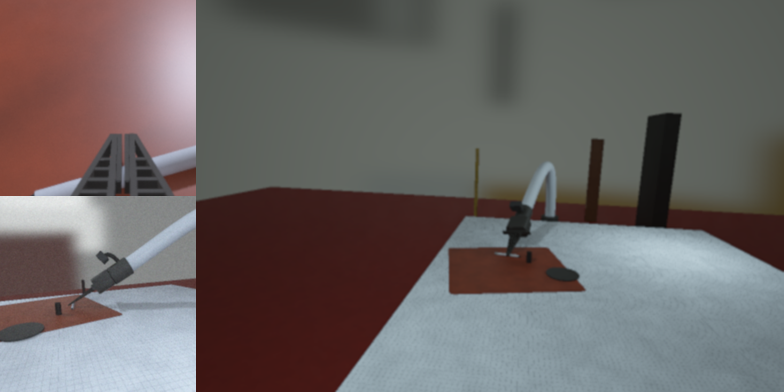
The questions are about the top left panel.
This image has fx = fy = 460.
Input: What's the distance between the surface at (48, 80) and the pen at (163, 163) (cm)? Round it. Answer in JSON.
Output: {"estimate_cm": 8}
Input: Say whether the pen at (163, 163) sits closer to the lens than the surface at (20, 10) does. Answer in JSON.
Output: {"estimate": true}
Input: Is the surface at (102, 69) more than 10cm from where the picture was taken? Answer in JSON.
Output: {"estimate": true}
